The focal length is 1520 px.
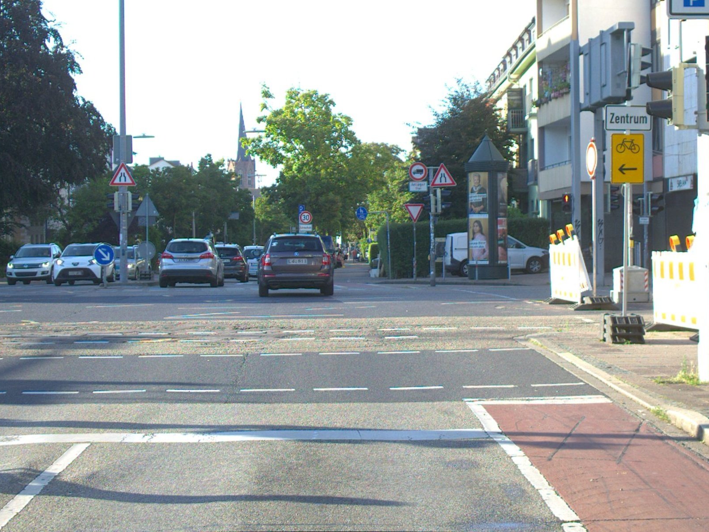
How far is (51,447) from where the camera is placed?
10614mm

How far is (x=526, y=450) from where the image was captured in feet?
34.7

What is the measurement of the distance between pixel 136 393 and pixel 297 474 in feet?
16.1

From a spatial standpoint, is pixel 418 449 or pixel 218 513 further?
pixel 418 449

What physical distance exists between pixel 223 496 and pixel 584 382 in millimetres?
6786

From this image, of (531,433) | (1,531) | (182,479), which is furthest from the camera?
(531,433)

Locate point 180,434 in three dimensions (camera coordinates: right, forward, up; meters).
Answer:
(-1.30, 11.36, -1.26)

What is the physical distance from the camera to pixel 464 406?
1319 centimetres

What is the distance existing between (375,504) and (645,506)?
1.50 meters

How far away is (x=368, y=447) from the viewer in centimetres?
1068

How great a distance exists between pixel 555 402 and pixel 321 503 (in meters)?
5.23

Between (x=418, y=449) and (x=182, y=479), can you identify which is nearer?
(x=182, y=479)

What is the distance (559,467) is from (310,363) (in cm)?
761

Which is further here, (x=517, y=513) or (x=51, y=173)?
(x=51, y=173)

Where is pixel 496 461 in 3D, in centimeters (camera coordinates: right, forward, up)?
(94, 1013, -129)

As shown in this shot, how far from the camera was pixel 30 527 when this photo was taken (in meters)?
7.74

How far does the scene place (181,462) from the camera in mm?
10167

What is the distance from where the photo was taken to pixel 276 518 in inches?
319

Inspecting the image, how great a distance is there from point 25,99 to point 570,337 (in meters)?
62.7

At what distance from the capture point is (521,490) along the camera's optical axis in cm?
896

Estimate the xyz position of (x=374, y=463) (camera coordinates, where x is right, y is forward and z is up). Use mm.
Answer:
(136, 10168, -1314)

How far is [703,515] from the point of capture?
828 centimetres

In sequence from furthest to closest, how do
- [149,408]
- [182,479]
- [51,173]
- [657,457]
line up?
[51,173] → [149,408] → [657,457] → [182,479]
